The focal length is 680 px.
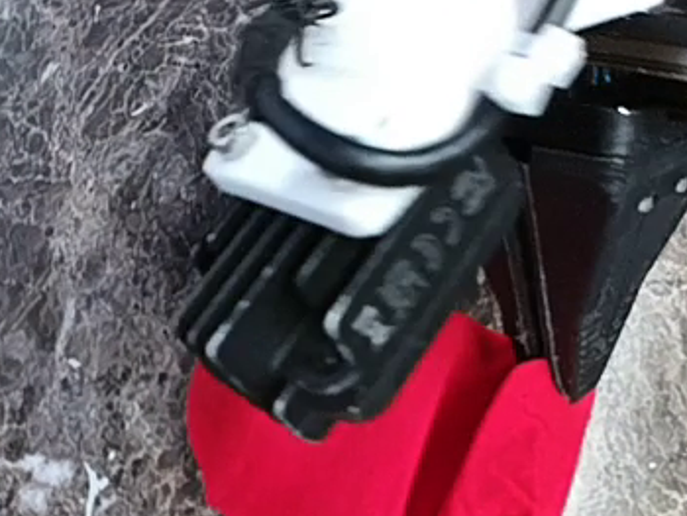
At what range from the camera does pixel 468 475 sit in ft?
0.499

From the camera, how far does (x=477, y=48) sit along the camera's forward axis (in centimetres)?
8.7

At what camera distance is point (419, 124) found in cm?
8.3

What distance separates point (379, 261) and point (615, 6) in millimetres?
56

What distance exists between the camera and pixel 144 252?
19.5 centimetres

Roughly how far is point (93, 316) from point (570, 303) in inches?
5.13

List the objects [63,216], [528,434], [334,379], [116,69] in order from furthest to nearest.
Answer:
[116,69] > [63,216] > [528,434] > [334,379]

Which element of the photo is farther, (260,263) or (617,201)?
(617,201)

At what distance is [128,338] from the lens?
185 millimetres

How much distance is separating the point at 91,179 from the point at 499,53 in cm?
15.5

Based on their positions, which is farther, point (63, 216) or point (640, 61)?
point (63, 216)

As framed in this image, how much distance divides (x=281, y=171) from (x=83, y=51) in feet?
0.551

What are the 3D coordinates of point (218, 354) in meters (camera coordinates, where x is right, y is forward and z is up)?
(-0.015, 0.081, -0.012)

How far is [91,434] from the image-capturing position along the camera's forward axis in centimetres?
17.4

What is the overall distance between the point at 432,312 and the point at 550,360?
0.083 metres

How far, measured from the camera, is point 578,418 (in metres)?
0.166

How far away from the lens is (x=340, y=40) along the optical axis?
0.097m

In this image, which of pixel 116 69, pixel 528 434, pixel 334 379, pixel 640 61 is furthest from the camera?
pixel 116 69

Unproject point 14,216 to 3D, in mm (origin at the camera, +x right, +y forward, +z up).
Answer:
(-104, 196, 14)

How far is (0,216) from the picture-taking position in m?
0.196

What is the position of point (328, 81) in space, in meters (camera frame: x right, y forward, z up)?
(-0.002, 0.091, 0.024)

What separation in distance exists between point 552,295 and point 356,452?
0.066 meters

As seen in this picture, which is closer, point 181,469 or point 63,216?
point 181,469
